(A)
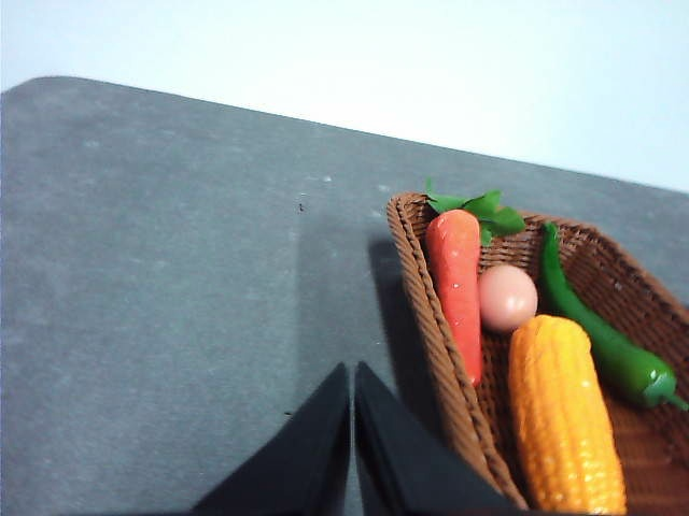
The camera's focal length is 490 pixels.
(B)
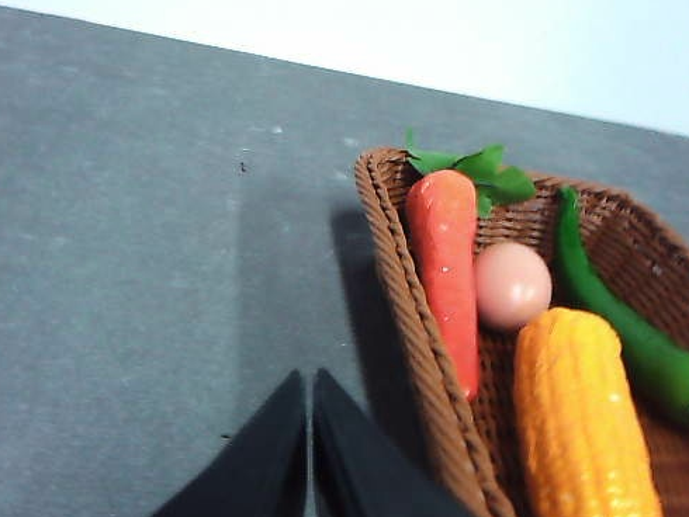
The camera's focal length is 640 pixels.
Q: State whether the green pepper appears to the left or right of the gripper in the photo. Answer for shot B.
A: right
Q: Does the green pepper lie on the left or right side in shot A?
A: right
